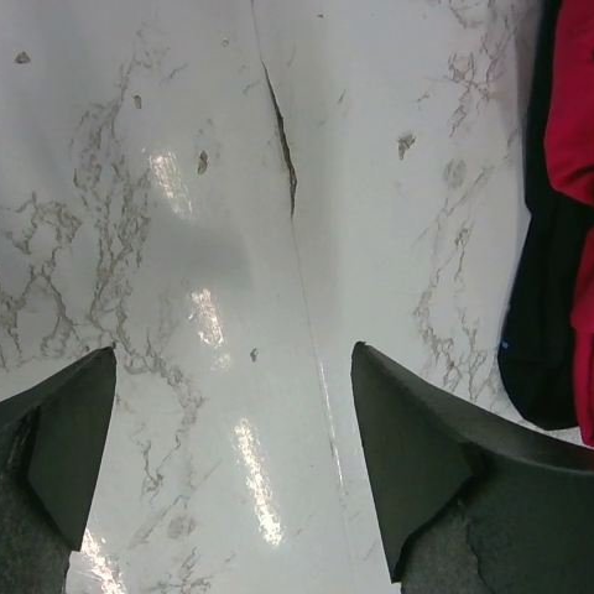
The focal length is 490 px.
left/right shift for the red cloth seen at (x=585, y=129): 13.8 cm right
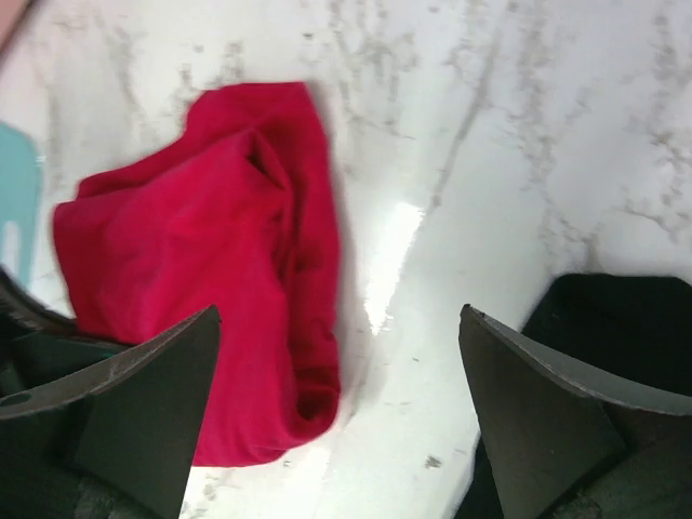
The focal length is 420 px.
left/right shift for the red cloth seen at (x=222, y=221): 6.5 cm left
